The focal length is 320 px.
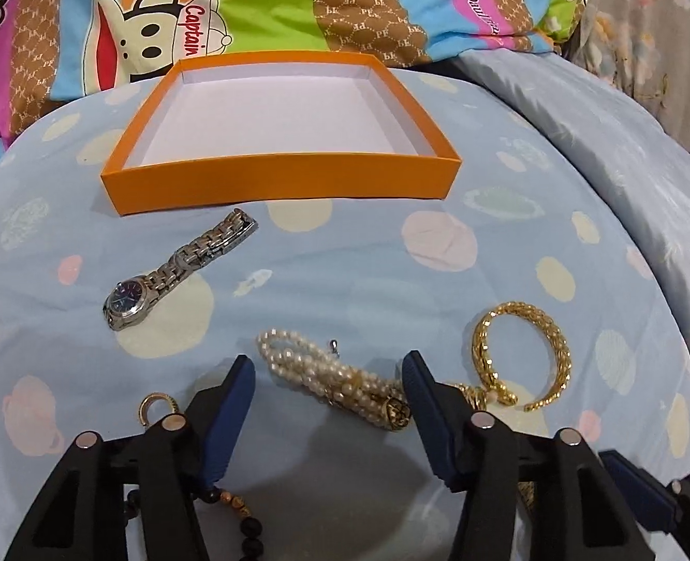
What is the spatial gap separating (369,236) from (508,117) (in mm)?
290

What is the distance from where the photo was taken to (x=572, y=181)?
0.833 ft

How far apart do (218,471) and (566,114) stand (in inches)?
18.37

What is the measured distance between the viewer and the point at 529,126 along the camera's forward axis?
1.013 ft

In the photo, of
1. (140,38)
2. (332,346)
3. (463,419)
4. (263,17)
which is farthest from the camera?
(263,17)

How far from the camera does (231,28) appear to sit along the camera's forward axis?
0.32 m

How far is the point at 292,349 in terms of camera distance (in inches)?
4.72

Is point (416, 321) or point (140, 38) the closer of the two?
point (416, 321)

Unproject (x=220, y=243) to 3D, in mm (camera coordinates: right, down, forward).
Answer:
(-61, -18, 149)

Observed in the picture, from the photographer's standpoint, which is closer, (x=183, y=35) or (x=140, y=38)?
(x=140, y=38)

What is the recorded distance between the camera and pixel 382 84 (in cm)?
26.6

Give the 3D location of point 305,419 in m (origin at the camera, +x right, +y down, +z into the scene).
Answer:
(-0.015, 0.053, 0.113)

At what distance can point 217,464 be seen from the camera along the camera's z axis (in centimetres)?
6.9

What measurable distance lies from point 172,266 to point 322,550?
5.54 inches

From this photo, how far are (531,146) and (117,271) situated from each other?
1.219 ft

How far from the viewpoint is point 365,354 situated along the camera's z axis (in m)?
0.13

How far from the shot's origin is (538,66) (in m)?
0.41

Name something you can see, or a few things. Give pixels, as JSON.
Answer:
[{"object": "slanted pearl bracelet", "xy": [331, 380]}]
